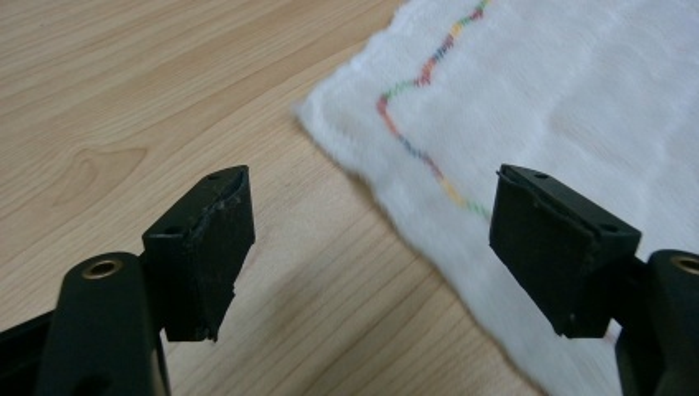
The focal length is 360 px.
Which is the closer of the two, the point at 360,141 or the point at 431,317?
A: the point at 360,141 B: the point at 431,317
B
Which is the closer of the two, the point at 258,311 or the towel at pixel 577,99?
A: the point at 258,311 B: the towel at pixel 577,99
A
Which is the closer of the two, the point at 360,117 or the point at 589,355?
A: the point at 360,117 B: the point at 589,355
B
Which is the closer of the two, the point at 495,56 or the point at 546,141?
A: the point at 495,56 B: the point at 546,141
B
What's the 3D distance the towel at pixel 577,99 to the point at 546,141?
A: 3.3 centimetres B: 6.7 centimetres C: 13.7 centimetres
A
